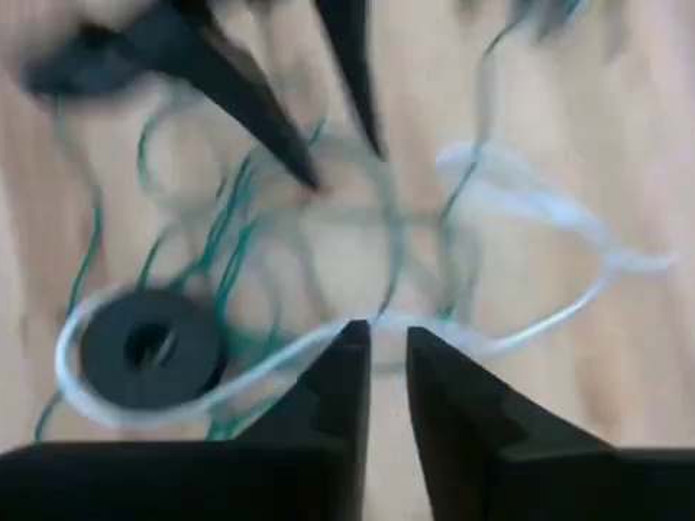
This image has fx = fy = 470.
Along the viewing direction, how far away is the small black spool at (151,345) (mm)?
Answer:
238 millimetres
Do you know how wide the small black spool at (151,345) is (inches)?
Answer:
3 inches
